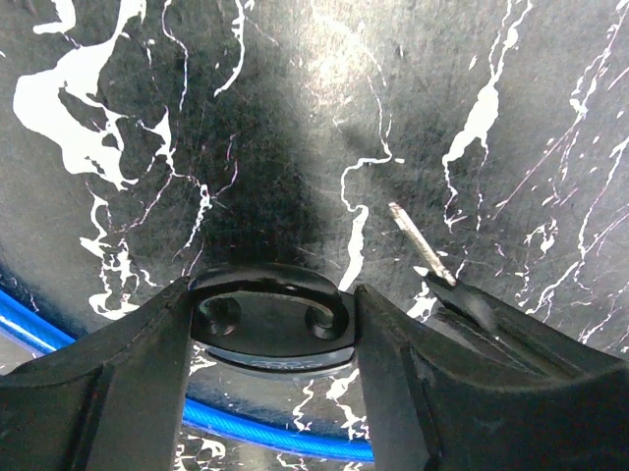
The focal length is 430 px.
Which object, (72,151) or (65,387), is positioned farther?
(72,151)

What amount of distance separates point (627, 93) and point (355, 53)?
4.03 inches

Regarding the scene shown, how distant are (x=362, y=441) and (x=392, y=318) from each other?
0.749 feet

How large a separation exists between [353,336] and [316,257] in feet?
0.14

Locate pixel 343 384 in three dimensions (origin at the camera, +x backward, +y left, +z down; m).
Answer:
(-0.241, -0.016, 0.084)

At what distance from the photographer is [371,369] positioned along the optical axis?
0.12 meters

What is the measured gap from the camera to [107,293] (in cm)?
15.5

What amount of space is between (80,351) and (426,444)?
0.07m

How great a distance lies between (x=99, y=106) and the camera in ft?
0.37

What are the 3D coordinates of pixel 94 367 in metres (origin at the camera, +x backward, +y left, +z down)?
(-0.071, 0.039, 0.023)

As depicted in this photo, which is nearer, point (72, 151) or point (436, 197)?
point (72, 151)

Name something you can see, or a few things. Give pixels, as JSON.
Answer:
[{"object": "key blade", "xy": [419, 242]}]

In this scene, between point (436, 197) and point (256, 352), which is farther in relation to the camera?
point (436, 197)

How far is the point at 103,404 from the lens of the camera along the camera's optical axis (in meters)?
0.07

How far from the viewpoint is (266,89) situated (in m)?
0.12

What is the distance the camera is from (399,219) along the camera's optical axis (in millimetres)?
167

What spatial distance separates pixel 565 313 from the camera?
0.806 ft

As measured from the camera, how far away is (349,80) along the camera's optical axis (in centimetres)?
12.6
